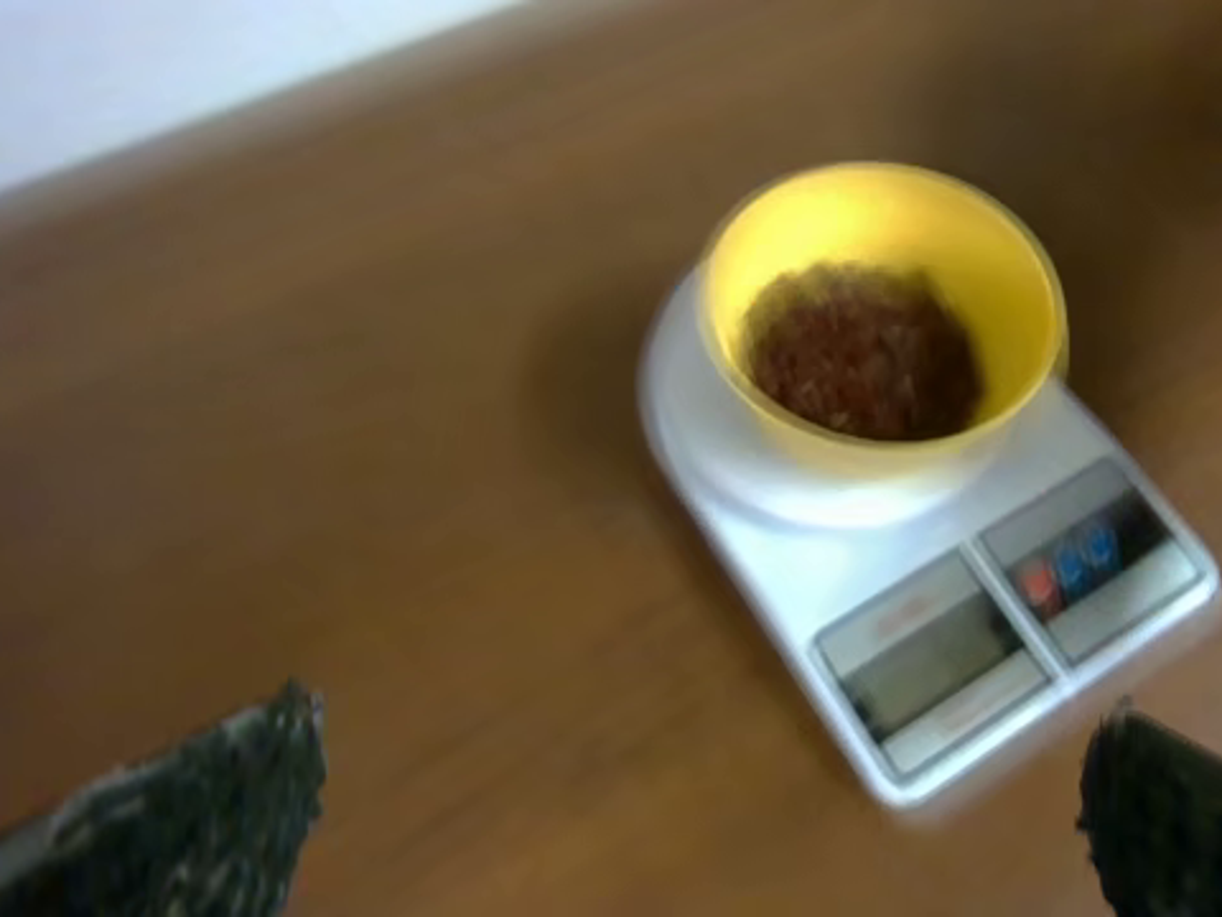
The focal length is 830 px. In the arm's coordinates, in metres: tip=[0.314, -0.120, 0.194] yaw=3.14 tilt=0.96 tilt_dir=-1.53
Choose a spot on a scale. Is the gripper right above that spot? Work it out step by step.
Scale: at (966, 594)
Going straight down, the gripper lands at: (744, 857)
Offset right in the image ≈ 0.080 m
Offset up in the image ≈ 0.084 m
Image right, in the arm's axes = (cos(yaw), sin(yaw)) = (cos(3.14), sin(3.14)) = (-1.000, 0.002)
Image up, in the arm's axes = (-sin(yaw), cos(yaw)) = (-0.002, -1.000)
Move = offset right × image right + offset up × image up = 0.080 × (-1.000, 0.002) + 0.084 × (-0.002, -1.000) = (-0.080, -0.084) m
Target = tip + move = (0.314, -0.120) + (-0.080, -0.084) = (0.234, -0.204) m
Length of the move = √((-0.080)² + (-0.084)²) = 0.116 m
Lined up (within 0.02 m)? 0.116 ≥ 0.02, so no
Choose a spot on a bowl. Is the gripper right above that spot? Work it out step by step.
Bowl: at (882, 215)
Going straight down, the gripper lands at: (744, 857)
Offset right in the image ≈ 0.056 m
Offset up in the image ≈ 0.216 m
Image right, in the arm's axes = (cos(yaw), sin(yaw)) = (cos(3.14), sin(3.14)) = (-1.000, 0.002)
Image up, in the arm's axes = (-sin(yaw), cos(yaw)) = (-0.002, -1.000)
Move = offset right × image right + offset up × image up = 0.056 × (-1.000, 0.002) + 0.216 × (-0.002, -1.000) = (-0.056, -0.216) m
Target = tip + move = (0.314, -0.120) + (-0.056, -0.216) = (0.258, -0.336) m
Length of the move = √((-0.056)² + (-0.216)²) = 0.223 m
Lined up (within 0.02 m)? 0.223 ≥ 0.02, so no
